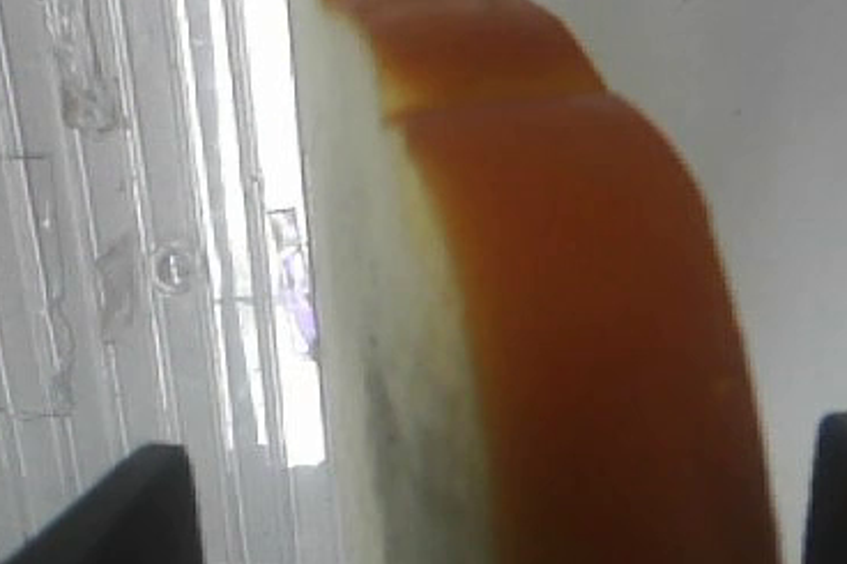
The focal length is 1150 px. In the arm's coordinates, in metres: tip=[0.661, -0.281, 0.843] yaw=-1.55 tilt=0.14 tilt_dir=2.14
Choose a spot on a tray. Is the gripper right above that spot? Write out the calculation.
Tray: at (26, 164)
Spot straight below the gripper: (538, 164)
Gap right in the picture ≈ -0.095 m
Gap up in the picture ≈ -0.004 m
Picture right, in the arm's axes = (cos(yaw), sin(yaw)) = (cos(-1.55), sin(-1.55)) = (0.021, -1.000)
Picture up, in the arm's axes = (-sin(yaw), cos(yaw)) = (1.000, 0.021)
Move = gap right × picture right + gap up × picture up = -0.095 × (0.021, -1.000) + (-0.004) × (1.000, 0.021) = (-0.006, 0.095) m
Goal = tip + move = (0.661, -0.281) + (-0.006, 0.095) = (0.655, -0.186) m
Distance to move = √((-0.006)² + 0.095²) = 0.095 m
Lined up (within 0.02 m)? 0.095 ≥ 0.02, so no
